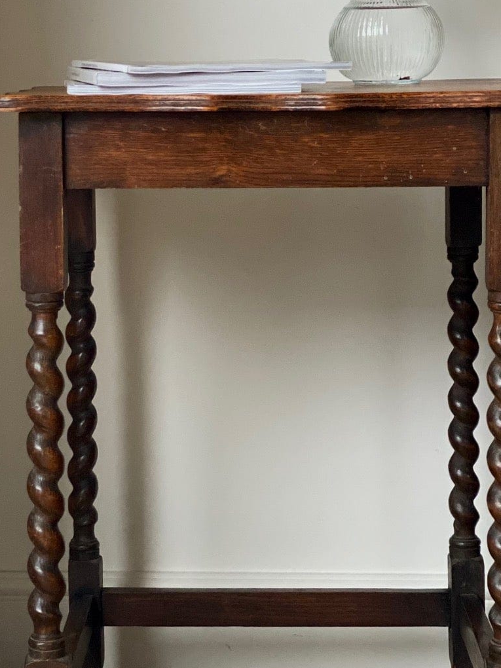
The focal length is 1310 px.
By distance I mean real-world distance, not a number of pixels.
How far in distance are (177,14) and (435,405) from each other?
64 cm

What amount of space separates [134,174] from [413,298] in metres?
0.63

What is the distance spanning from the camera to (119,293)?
183cm

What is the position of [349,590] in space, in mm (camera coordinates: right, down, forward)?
(126, 325, 1659)

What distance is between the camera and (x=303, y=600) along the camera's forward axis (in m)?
1.66

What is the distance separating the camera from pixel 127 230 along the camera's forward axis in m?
1.83

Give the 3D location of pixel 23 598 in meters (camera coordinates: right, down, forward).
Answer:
(-0.33, 0.38, 1.89)

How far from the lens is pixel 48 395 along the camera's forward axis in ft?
4.39

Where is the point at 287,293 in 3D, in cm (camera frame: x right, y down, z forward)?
(5, -6, 182)

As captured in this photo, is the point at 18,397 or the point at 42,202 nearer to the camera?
the point at 42,202

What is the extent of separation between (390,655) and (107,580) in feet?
1.37

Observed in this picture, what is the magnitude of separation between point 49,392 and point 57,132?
26 centimetres

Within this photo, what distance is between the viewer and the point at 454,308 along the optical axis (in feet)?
5.46

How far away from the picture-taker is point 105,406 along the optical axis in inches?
72.7

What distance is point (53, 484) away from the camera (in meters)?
1.35

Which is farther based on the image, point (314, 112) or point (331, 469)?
point (331, 469)

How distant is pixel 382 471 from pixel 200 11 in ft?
2.22

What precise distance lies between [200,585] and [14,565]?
10.8 inches

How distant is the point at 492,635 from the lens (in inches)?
55.6

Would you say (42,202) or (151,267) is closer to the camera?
(42,202)

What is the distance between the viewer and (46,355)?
1326 mm
